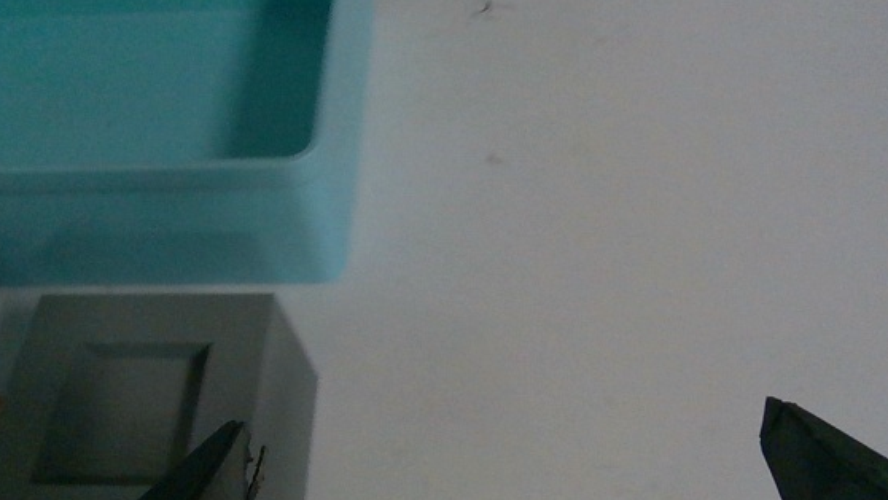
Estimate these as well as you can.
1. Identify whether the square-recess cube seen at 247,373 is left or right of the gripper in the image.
left
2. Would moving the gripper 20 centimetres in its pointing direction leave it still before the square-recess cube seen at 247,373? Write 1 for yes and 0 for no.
0
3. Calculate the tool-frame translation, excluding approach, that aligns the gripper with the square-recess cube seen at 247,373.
left by 7.1 centimetres, down by 6.6 centimetres
